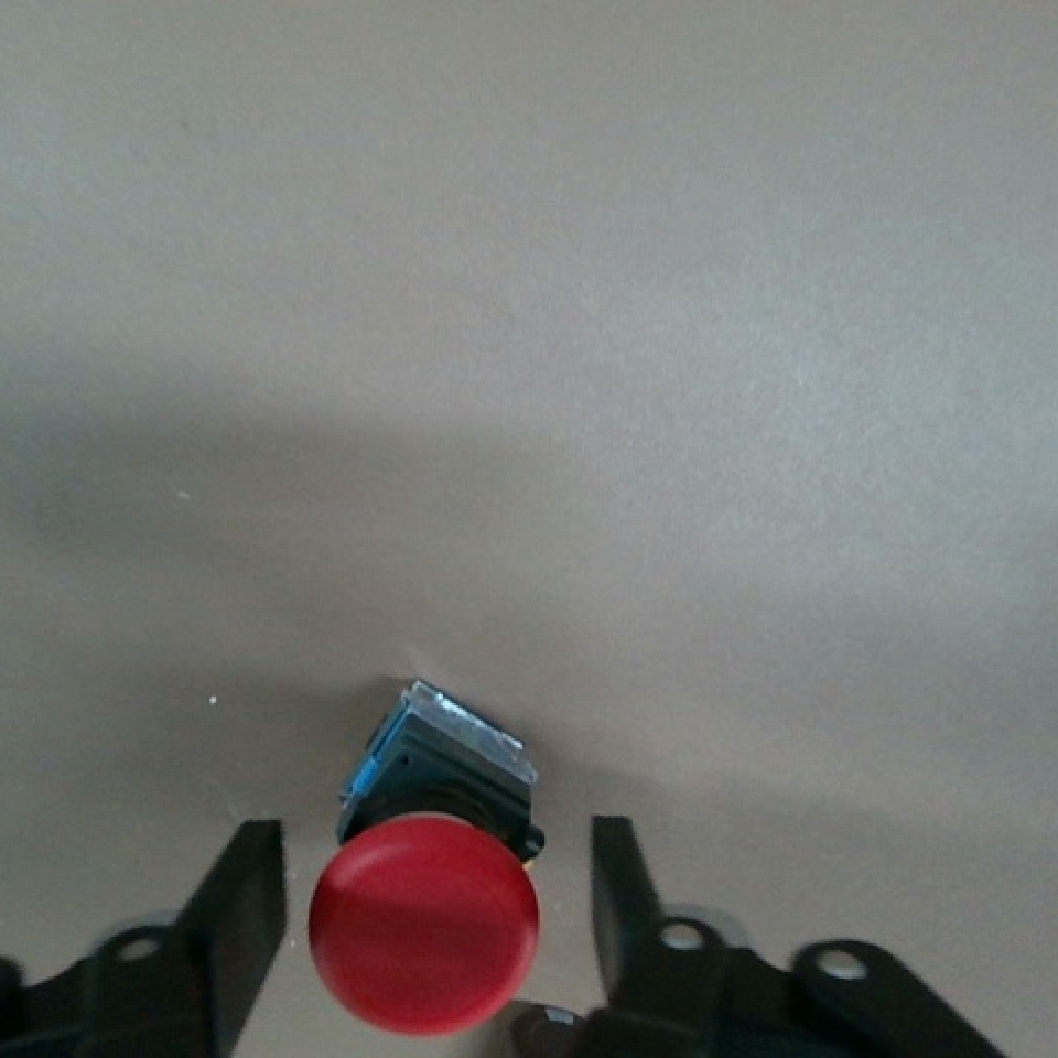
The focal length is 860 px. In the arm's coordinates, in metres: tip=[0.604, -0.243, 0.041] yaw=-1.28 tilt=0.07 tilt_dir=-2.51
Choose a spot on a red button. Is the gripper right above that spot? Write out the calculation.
Red button: pixel (426, 924)
Going straight down, the gripper lands at: (438, 861)
Offset right in the image ≈ -0.001 m
Offset up in the image ≈ 0.003 m
Image right, in the arm's axes = (cos(yaw), sin(yaw)) = (cos(-1.28), sin(-1.28)) = (0.287, -0.958)
Image up, in the arm's axes = (-sin(yaw), cos(yaw)) = (0.958, 0.287)
Move = offset right * image right + offset up * image up = -0.001 * (0.287, -0.958) + 0.003 * (0.958, 0.287) = (0.003, 0.002) m
Goal = tip + move = (0.604, -0.243) + (0.003, 0.002) = (0.607, -0.241) m
Distance to move = sqrt(0.003^2 + 0.002^2) = 0.004 m
Lined up (within 0.02 m)? 0.004 < 0.02, so yes
